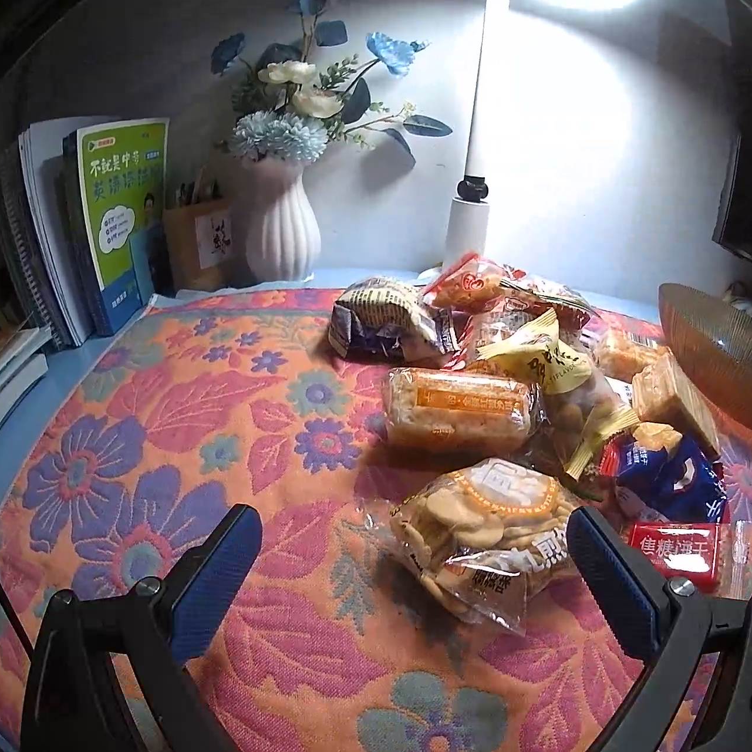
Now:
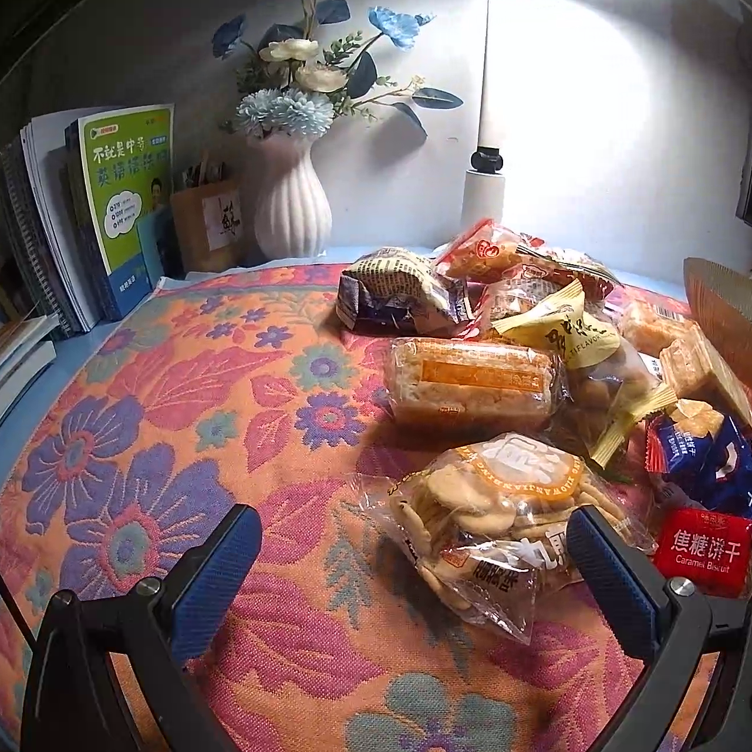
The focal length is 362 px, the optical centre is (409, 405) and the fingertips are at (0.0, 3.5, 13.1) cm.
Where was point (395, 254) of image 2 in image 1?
[386, 285]
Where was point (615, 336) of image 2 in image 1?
[587, 363]
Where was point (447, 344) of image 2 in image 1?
[438, 375]
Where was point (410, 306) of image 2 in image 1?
[399, 335]
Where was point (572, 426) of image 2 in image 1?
[549, 444]
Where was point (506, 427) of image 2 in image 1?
[490, 450]
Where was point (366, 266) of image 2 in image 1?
[358, 296]
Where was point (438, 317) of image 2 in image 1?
[425, 347]
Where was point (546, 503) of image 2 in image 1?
[530, 517]
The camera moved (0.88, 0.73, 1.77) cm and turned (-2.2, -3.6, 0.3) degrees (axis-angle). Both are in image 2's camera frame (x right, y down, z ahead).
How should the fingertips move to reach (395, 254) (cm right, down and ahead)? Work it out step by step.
Same point in image 1: (386, 285)
Lens distortion: too large to triangulate
Estimated depth ≈ 26.1 cm
Right of the camera ≈ -1.0 cm
Down from the camera ≈ -11.6 cm
From the fingertips = (right, down, depth) − fingertips = (-1.0, -11.6, 26.1) − (0.0, 3.5, 13.1) = (-1.0, -15.1, 13.0) cm
Between the fingers? no
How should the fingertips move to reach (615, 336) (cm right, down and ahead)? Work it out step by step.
Same point in image 1: (587, 363)
Lens distortion: too large to triangulate
Estimated depth ≈ 16.1 cm
Right of the camera ≈ 10.5 cm
Down from the camera ≈ -3.5 cm
From the fingertips = (right, down, depth) − fingertips = (10.5, -3.5, 16.1) − (0.0, 3.5, 13.1) = (10.5, -7.0, 3.0) cm
Between the fingers? no
